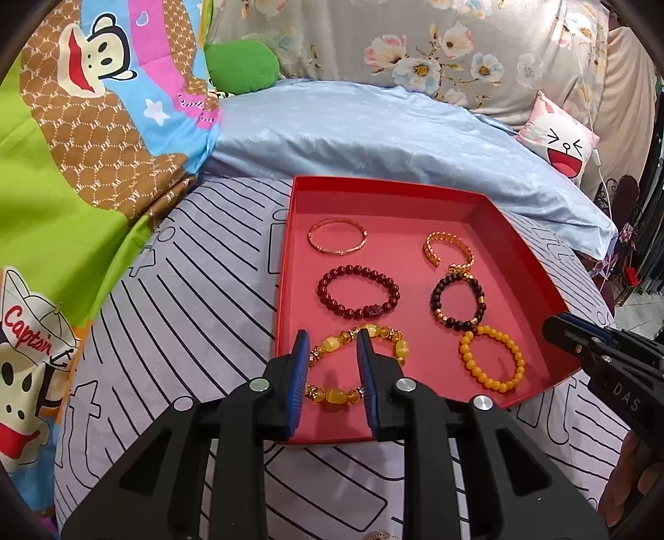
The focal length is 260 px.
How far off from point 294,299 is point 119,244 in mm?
232

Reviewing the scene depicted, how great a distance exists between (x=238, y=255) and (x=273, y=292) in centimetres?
6.0

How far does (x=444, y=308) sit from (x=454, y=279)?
38 millimetres

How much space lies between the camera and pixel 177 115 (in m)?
0.349

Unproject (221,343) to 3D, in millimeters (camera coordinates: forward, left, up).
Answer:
(172, 82, -54)

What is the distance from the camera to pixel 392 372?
87mm

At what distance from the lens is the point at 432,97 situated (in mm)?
934

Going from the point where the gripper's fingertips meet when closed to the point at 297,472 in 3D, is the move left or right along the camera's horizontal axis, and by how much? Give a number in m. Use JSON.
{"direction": "left", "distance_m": 0.021}

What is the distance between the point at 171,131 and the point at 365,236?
1.260ft

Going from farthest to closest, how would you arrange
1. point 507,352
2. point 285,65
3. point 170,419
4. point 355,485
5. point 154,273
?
point 285,65 > point 154,273 > point 507,352 > point 355,485 > point 170,419

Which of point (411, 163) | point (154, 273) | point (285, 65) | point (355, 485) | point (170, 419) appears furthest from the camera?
point (285, 65)

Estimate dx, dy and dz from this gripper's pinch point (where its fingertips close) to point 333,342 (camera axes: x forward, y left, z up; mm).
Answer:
(45, -1, -16)

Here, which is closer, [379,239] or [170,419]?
[170,419]

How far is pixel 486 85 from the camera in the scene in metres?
0.795

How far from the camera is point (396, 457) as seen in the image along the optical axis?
0.126m

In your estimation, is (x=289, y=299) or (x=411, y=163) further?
(x=411, y=163)

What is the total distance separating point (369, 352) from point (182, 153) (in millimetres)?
385

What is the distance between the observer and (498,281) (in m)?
0.238

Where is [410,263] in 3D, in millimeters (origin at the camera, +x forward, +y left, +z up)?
(246, -78, 7)

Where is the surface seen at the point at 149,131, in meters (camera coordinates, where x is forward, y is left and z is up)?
(0.284, 0.291, 0.220)

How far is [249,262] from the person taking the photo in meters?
0.231

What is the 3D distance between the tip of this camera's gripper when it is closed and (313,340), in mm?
54

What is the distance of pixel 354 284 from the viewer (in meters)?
0.221

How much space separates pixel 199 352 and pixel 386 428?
0.153 meters

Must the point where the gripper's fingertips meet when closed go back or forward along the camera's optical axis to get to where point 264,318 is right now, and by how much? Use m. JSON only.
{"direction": "forward", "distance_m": 0.061}

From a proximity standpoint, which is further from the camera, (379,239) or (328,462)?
(379,239)

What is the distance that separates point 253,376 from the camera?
15.9 cm
